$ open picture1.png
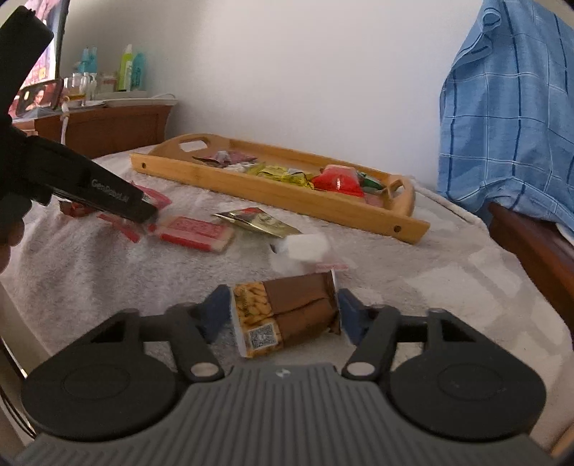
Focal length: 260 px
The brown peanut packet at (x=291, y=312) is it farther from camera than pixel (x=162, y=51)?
nope

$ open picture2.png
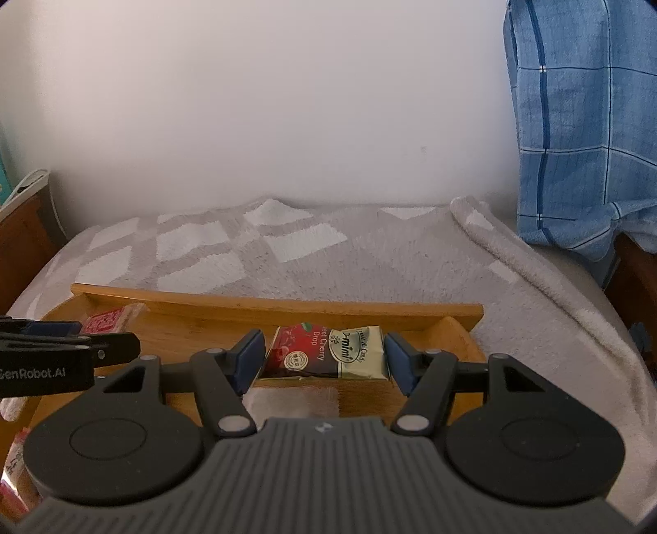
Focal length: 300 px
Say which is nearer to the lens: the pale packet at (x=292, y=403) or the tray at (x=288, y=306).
the pale packet

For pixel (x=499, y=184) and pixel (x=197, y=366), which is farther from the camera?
pixel (x=499, y=184)

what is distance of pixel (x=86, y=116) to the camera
around 36.0 cm

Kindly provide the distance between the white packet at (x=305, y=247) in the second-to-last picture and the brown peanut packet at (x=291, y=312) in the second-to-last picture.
around 7.1 cm

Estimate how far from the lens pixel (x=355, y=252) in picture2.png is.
around 31.4 cm

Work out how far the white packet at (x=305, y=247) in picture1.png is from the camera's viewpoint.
around 19.1 cm

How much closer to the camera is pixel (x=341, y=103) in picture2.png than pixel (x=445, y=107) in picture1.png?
19.6 cm

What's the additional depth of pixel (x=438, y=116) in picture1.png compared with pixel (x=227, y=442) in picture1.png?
around 55.6 cm

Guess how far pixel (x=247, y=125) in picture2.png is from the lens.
around 38.1 cm

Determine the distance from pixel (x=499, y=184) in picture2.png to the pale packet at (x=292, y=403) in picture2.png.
around 40.6 cm

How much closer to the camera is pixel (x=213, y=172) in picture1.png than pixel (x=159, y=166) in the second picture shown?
13.6 cm

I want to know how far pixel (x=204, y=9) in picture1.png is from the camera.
around 63.6 cm

